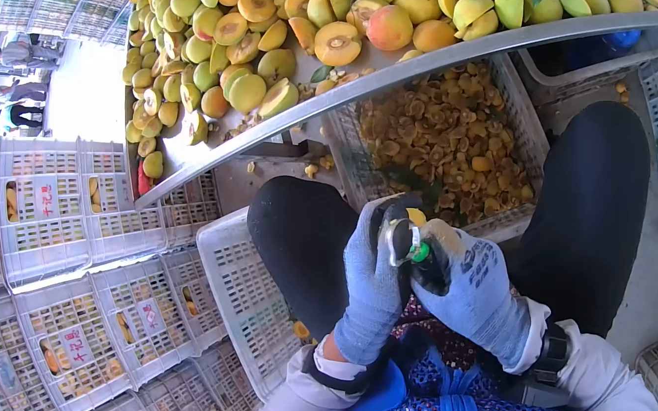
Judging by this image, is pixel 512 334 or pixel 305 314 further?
pixel 305 314

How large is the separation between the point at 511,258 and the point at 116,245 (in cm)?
90.9

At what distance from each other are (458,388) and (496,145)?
1.719 feet

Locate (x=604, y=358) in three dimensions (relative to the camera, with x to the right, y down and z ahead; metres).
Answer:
(0.277, 0.161, 0.183)

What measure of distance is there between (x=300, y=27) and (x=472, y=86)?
1.262 ft

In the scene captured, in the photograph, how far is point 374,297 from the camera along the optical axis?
0.839 feet

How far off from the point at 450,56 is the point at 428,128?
344 millimetres

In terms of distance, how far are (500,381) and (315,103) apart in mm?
384

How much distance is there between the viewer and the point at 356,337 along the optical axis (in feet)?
0.884

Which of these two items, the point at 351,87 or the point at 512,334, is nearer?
the point at 512,334

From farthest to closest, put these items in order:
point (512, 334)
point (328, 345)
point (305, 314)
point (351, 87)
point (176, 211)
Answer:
point (176, 211) > point (305, 314) > point (351, 87) > point (328, 345) > point (512, 334)

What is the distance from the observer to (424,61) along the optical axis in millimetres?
306

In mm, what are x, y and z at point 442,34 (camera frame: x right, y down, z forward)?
(132, -213, 311)

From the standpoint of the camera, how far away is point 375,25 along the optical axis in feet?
1.083

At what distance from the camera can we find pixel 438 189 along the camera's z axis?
647 mm

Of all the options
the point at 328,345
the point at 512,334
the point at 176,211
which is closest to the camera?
the point at 512,334

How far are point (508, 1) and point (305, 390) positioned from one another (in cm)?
48.9

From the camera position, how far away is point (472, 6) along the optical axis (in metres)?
0.260

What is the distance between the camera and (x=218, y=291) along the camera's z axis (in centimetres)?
76.1

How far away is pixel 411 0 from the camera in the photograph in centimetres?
31.5

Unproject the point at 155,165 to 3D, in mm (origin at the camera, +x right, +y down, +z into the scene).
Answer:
(-385, -87, 586)

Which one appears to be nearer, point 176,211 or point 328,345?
point 328,345

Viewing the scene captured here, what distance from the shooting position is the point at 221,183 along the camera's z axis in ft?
3.525
